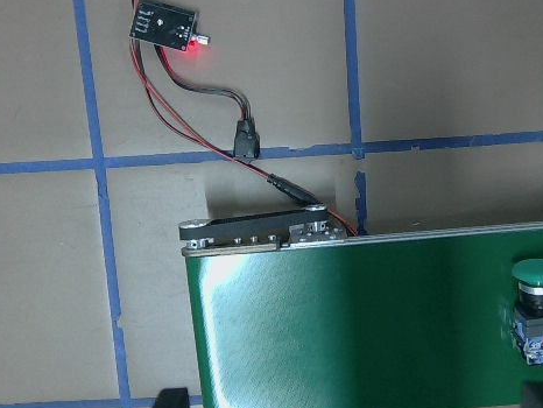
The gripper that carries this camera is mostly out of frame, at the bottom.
Does the green button @ (531, 271) lie on the left-hand or right-hand side of the gripper?

right

What's the range from the camera to the green button @ (531, 271)? A rough figure will do.

427 millimetres

